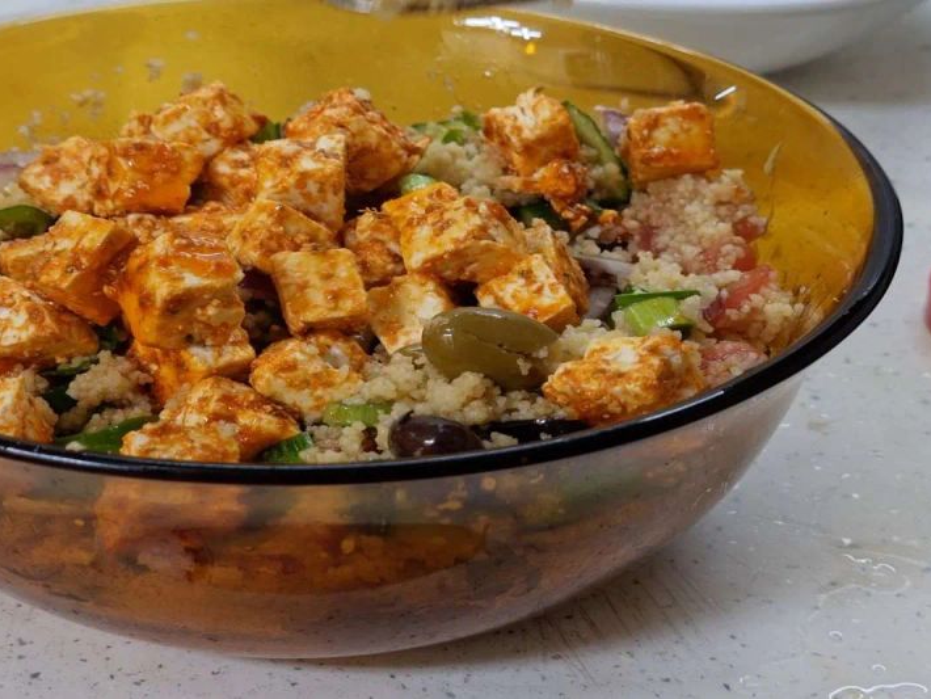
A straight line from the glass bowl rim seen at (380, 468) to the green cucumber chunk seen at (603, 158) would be 172 millimetres long.
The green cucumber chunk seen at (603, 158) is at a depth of 455 millimetres.
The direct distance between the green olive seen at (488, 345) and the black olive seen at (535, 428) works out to 20 millimetres.
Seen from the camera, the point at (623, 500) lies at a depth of 338 millimetres.
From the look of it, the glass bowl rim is 306 millimetres from the camera.
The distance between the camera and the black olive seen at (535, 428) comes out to 361 millimetres.
